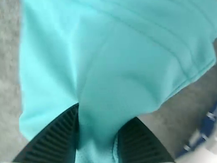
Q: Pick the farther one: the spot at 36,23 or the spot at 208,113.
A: The spot at 208,113.
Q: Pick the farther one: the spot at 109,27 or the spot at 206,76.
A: The spot at 206,76.
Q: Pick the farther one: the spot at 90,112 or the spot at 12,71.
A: The spot at 12,71.
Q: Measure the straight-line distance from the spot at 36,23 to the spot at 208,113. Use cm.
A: 18.0 centimetres.
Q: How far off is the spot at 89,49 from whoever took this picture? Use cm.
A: 14.1 centimetres.
